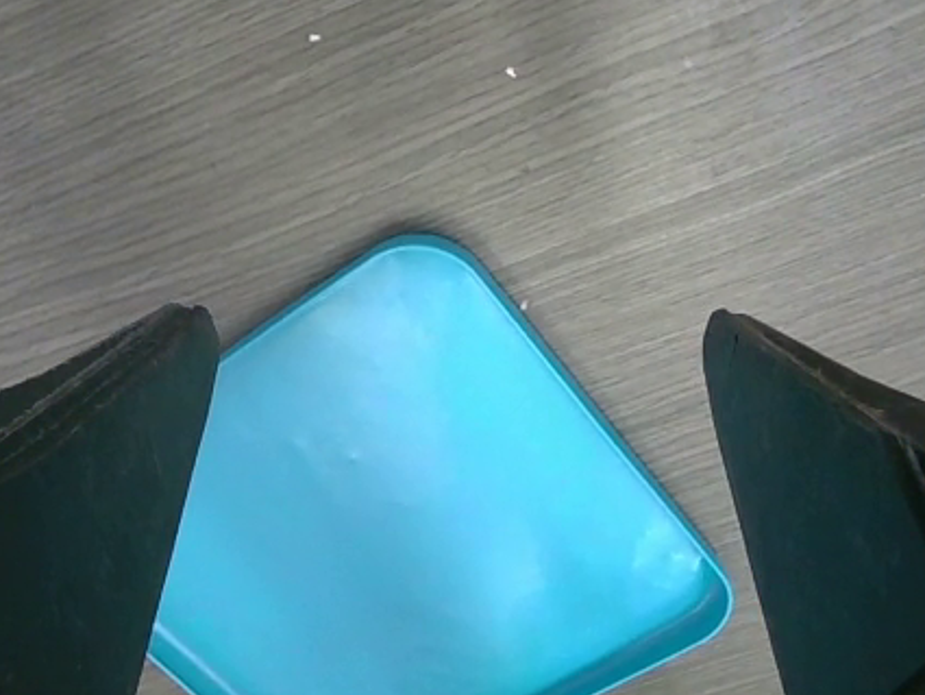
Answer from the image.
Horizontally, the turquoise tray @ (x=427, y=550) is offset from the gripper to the left.
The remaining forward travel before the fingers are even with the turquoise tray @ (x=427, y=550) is 2.2 centimeters.
